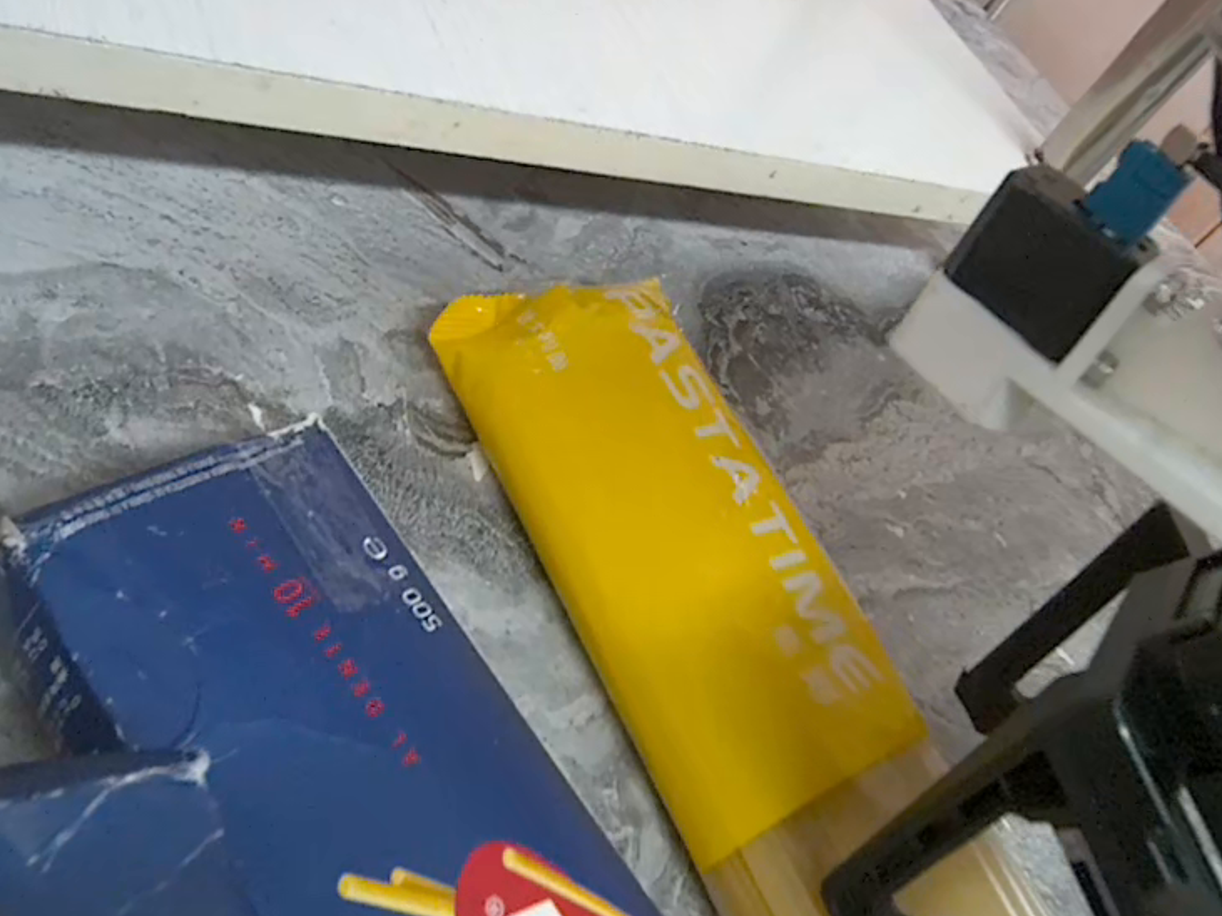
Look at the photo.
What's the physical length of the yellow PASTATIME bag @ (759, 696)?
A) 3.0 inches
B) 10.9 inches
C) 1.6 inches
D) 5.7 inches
D) 5.7 inches
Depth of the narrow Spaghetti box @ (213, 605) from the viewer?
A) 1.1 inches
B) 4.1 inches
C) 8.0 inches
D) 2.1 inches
C) 8.0 inches
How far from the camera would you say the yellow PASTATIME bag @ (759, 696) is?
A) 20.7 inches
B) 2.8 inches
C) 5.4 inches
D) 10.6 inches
D) 10.6 inches
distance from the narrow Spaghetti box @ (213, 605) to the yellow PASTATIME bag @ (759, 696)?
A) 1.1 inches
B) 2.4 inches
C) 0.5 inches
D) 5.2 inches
D) 5.2 inches
